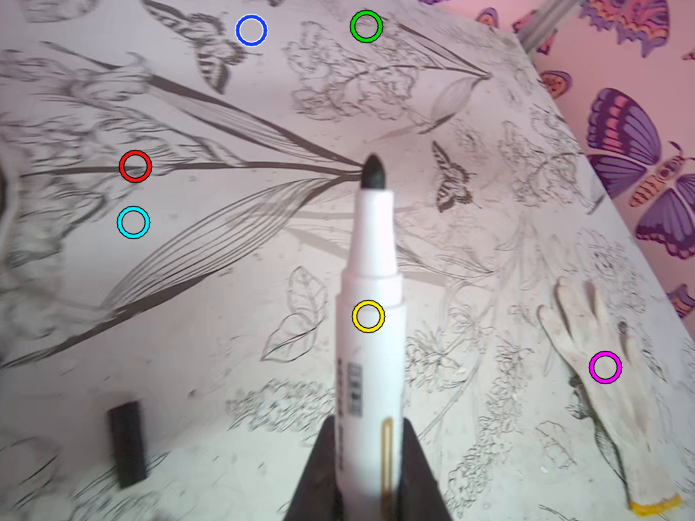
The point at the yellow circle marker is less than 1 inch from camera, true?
No.
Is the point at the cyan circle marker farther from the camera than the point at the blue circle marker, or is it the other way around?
point at the blue circle marker
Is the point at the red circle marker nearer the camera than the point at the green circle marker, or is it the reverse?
point at the red circle marker
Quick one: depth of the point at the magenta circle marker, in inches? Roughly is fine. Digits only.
14
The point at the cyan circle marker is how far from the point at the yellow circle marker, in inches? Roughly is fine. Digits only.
8
